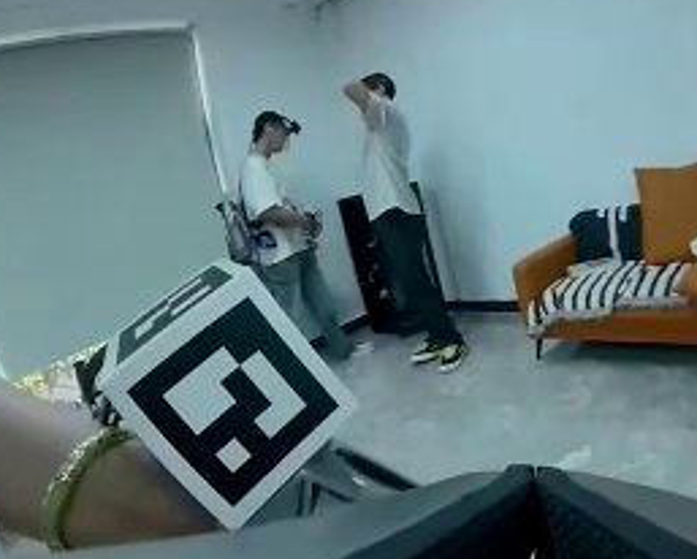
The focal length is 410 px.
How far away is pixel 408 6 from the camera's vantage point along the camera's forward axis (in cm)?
254.0

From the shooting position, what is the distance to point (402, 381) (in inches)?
88.47

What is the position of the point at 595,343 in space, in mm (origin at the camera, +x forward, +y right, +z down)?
(1764, 1196, 339)

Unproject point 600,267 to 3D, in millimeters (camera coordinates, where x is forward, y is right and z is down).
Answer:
(1713, 1197, -57)

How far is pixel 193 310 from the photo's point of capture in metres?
0.145

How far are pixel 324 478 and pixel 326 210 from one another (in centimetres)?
321.4

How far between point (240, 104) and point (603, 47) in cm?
245.4

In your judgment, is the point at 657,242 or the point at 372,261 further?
the point at 372,261

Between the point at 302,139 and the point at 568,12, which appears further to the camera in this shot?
the point at 302,139

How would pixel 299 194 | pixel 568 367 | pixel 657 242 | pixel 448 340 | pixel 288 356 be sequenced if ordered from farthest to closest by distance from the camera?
pixel 299 194 → pixel 448 340 → pixel 568 367 → pixel 657 242 → pixel 288 356

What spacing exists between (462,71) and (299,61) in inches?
56.69

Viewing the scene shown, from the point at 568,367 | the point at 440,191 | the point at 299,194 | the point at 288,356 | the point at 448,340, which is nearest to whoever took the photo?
the point at 288,356

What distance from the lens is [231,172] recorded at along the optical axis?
3008mm

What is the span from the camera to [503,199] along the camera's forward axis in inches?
93.59

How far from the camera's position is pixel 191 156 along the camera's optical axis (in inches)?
116.33

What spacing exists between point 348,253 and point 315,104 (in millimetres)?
1205

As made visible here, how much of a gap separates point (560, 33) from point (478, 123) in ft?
2.435

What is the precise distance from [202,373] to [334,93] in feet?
11.580

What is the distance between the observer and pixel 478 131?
2.371 m

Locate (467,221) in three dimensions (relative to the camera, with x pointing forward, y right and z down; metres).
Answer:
(2.650, 0.771, -0.394)

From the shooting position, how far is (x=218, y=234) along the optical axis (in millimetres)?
3065

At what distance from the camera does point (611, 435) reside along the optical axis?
45.12 inches

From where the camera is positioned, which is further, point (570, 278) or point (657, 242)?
point (570, 278)
